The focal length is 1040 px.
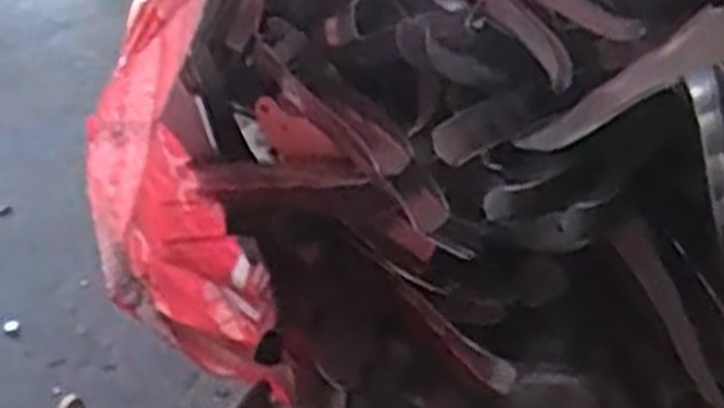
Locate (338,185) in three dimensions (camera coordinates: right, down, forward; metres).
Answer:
(-0.011, -0.009, 0.479)

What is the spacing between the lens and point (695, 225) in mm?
458

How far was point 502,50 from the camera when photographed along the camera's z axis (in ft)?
1.494

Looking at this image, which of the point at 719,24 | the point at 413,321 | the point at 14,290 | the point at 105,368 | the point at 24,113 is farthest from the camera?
the point at 24,113

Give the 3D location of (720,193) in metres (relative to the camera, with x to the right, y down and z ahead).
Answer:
(0.156, -0.005, 0.452)

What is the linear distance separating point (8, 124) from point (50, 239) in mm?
153

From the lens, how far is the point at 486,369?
1.441ft

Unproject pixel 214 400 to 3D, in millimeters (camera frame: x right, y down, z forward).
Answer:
(-69, 92, 488)

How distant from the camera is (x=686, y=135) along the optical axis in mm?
448

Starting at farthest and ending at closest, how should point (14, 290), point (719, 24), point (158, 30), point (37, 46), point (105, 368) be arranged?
point (37, 46), point (14, 290), point (105, 368), point (719, 24), point (158, 30)

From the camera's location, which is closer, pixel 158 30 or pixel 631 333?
pixel 158 30

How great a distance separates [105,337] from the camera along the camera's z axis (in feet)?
1.731

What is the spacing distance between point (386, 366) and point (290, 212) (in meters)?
0.085

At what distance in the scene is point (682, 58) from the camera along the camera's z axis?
1.370ft

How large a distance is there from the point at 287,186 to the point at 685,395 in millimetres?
199

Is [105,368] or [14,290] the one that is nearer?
[105,368]

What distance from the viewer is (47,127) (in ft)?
2.297

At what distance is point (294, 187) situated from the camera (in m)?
0.486

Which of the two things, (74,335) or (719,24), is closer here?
(719,24)

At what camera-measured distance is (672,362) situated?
0.446 m

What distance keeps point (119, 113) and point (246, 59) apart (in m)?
0.196

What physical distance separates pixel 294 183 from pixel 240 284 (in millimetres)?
72
